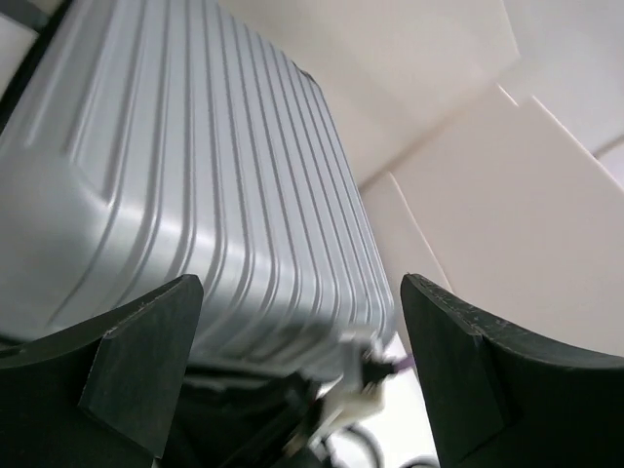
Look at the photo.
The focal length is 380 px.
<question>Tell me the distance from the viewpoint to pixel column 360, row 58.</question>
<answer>0.732 meters</answer>
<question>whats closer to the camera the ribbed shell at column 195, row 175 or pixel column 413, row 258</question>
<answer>the ribbed shell at column 195, row 175</answer>
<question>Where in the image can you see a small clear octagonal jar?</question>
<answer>I don't see any small clear octagonal jar in this image.</answer>
